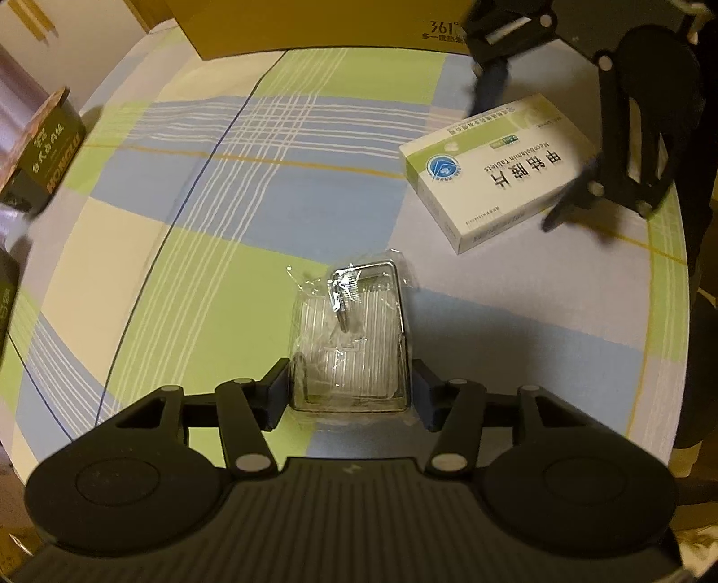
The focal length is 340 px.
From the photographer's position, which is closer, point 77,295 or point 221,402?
point 221,402

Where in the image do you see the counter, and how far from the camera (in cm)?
(251,215), 22.4 cm

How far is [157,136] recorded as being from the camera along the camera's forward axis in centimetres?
29.0

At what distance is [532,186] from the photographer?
0.168 metres

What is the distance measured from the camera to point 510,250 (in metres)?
0.178

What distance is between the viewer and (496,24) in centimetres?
13.3

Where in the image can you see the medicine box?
[498, 172]

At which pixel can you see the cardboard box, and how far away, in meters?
(323,27), 0.254 meters

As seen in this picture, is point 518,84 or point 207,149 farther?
point 207,149

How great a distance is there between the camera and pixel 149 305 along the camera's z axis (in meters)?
0.220

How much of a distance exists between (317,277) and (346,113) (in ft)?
0.456

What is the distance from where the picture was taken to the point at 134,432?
0.199 feet

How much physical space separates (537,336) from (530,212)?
0.073 metres

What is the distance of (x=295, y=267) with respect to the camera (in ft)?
0.667

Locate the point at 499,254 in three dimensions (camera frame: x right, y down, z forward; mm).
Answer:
(84, -19, 179)

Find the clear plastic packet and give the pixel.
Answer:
(352, 340)

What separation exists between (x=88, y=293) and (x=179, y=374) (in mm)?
148

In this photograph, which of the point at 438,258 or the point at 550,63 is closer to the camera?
the point at 438,258

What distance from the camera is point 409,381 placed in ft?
0.485

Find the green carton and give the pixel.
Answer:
(43, 152)

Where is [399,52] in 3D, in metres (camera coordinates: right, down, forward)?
(0.044, -0.221, 0.257)
